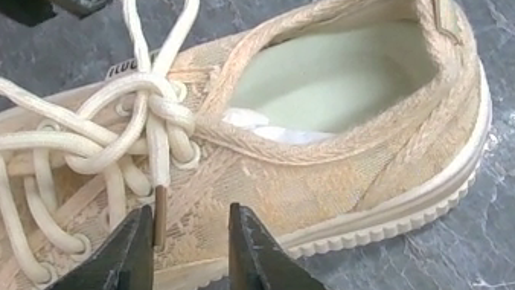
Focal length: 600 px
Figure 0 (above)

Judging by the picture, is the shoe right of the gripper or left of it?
Right.
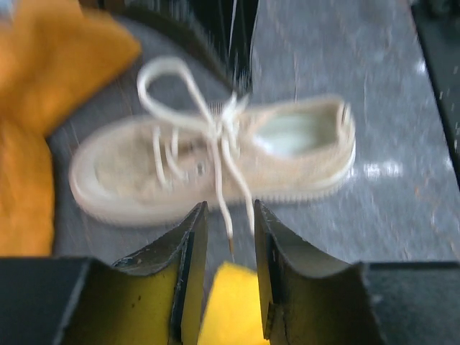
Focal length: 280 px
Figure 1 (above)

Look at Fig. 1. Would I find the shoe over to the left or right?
Left.
